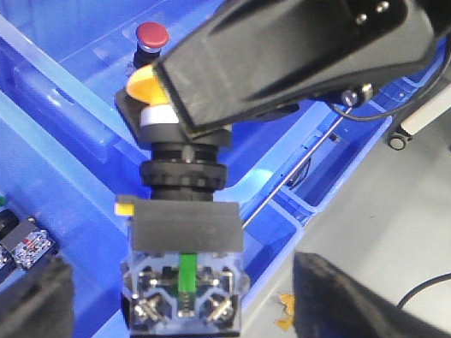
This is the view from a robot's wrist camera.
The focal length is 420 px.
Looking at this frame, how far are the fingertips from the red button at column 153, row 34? 0.44 m
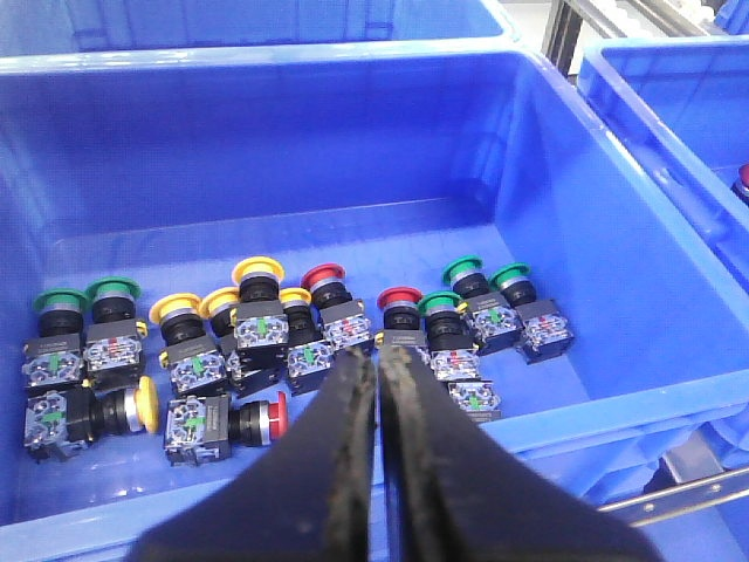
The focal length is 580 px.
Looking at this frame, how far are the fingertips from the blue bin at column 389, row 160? 0.42 m
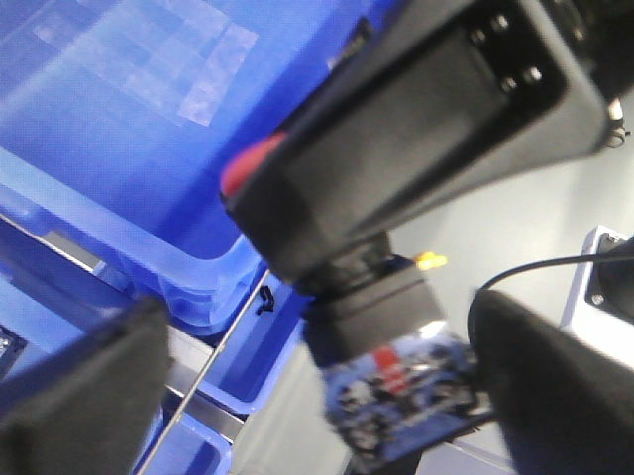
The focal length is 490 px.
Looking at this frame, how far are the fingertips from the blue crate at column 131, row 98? 0.40 m
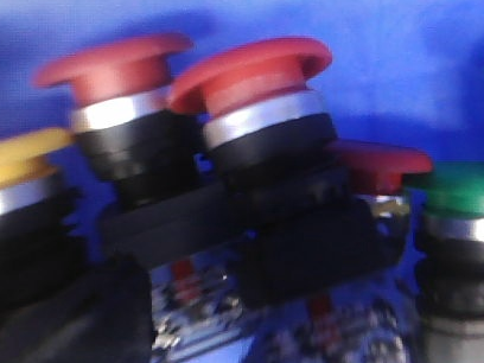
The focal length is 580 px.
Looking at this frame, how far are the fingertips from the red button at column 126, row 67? 0.07 m
